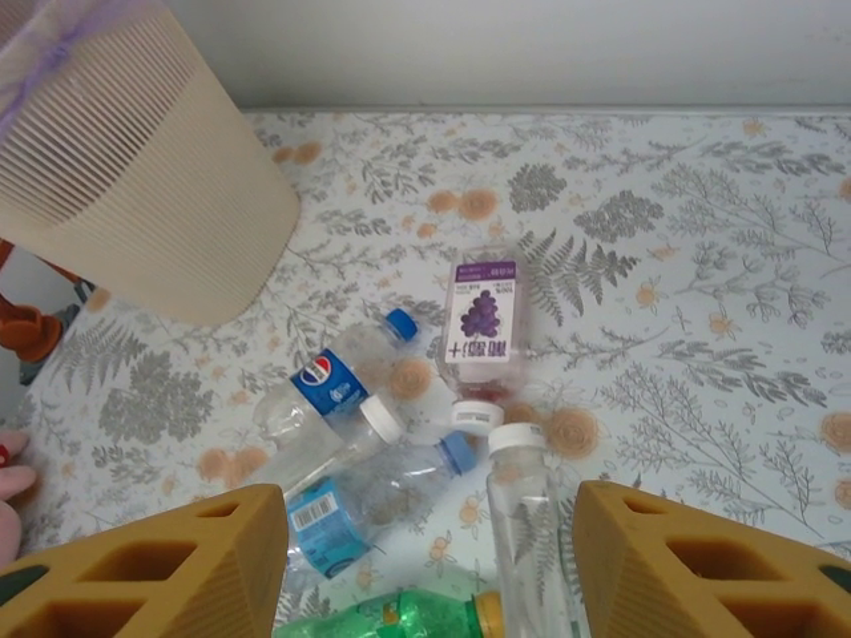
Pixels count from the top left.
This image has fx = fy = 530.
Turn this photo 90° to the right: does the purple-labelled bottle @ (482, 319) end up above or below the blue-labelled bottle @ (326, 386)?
below

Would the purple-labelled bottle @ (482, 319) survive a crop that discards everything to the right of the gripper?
no

